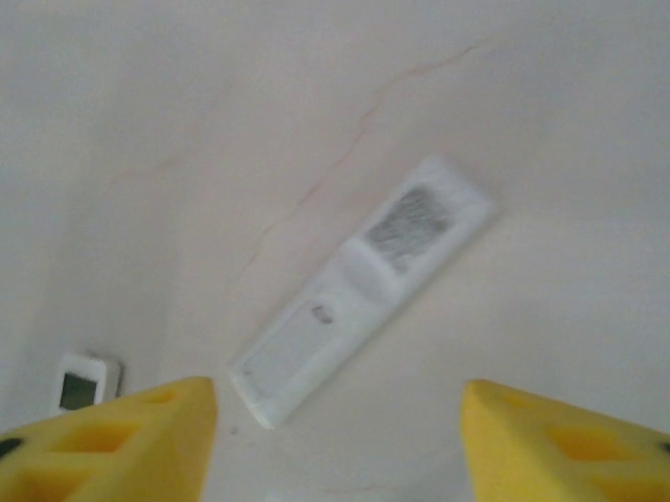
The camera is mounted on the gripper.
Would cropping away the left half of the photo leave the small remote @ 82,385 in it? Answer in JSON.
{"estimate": "no"}
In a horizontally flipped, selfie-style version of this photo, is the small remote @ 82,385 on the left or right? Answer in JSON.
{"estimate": "right"}
